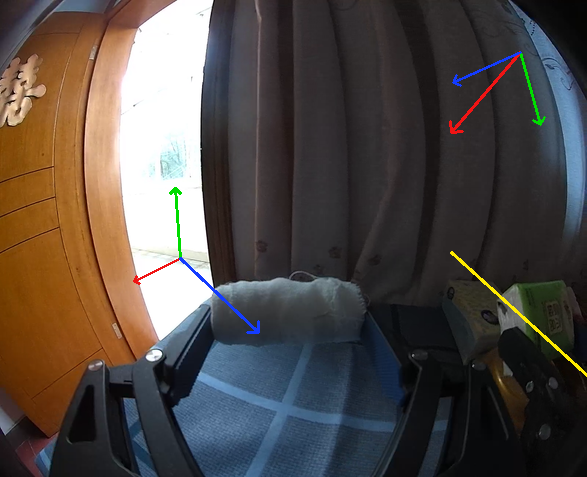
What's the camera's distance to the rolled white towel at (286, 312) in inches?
4.0

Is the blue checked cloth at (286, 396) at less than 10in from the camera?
Yes.

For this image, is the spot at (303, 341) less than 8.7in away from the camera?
Yes.

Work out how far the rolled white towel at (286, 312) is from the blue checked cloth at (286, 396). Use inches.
4.9

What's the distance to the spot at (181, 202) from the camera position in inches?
96.8

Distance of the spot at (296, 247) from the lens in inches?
12.3

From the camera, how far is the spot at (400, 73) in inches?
6.8

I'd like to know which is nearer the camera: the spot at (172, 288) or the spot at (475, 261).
spot at (475, 261)

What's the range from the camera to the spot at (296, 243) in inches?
12.2

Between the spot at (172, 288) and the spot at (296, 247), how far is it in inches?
75.5

